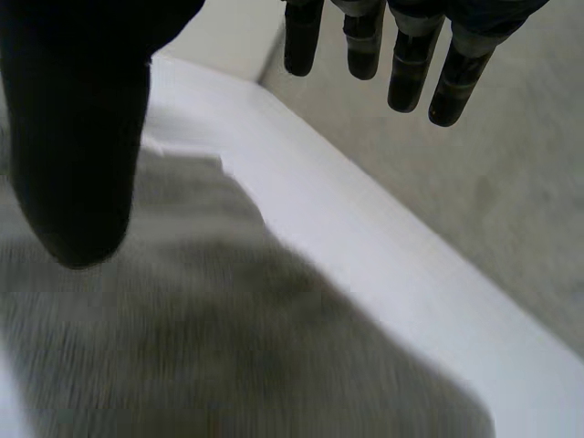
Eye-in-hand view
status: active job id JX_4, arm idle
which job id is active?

JX_4

So how far away from us is point (379, 289) in this picture? In inches, please.

It's about 14.5 inches away.

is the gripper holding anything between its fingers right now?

no, the black fingers are open with nothing between them.

The towel located at (229, 347) is how far from point (426, 262)? In inches, please.

~14.1 inches

camera to the towel located at (229, 347) distance pls
In inches, please.

Maybe 8.9 inches.

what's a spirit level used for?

it's used to check whether a surface is perfectly horizontal or vertical.

Estimate the camera's range to point (560, 417). In inches, please.

About 13.9 inches from the camera.

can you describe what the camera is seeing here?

a grey-brown piece of fabric is lying on a white surface, with a plain greyish floor beyond the edge. black robot fingers reach in from the top of the view, and the picture is pretty blurry.

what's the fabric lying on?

a smooth white surface

